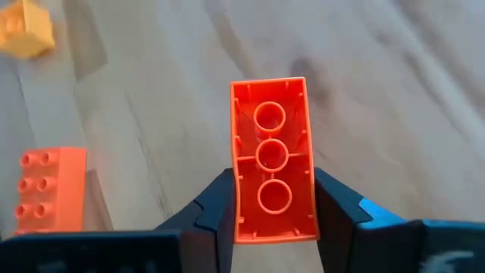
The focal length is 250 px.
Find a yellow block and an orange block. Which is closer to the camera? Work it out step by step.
Yellow block: pixel (26, 23), depth ≈ 17.4 cm
Orange block: pixel (270, 117), depth ≈ 10.3 cm
Comparison: 10.3 < 17.4
Answer: orange block
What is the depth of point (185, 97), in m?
0.16
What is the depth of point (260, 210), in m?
0.09
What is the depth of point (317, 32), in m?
0.15
